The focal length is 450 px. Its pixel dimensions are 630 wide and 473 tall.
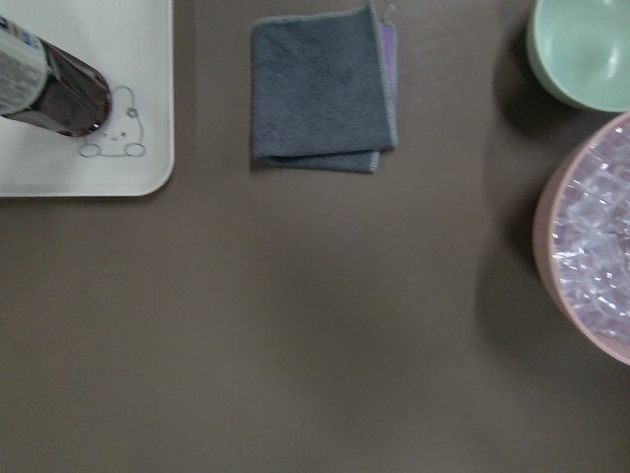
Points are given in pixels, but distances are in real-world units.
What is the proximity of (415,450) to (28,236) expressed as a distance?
0.41 meters

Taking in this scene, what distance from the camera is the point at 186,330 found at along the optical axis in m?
0.42

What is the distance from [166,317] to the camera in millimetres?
415

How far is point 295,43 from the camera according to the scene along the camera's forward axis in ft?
1.28

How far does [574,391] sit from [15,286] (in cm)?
52.1

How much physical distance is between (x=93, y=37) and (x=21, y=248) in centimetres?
20.0

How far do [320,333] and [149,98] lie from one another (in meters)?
0.26

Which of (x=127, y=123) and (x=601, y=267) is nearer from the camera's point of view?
(x=601, y=267)

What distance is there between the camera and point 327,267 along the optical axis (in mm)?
412

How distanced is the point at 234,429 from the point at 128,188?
0.24 metres

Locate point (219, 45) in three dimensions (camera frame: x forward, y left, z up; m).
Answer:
(0.402, 0.086, 0.167)

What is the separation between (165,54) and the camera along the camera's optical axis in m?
0.40

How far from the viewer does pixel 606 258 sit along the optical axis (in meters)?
0.37

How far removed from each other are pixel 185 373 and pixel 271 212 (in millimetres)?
168

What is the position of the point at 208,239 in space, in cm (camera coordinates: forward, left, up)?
(41.1, 9.8, -0.4)

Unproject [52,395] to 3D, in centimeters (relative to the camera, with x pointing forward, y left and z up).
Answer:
(42.0, 24.4, -14.9)

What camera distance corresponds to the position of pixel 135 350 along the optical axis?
1.368 ft

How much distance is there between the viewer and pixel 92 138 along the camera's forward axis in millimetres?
406

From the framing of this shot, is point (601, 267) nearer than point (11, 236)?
Yes

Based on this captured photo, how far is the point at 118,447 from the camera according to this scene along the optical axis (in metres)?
0.42
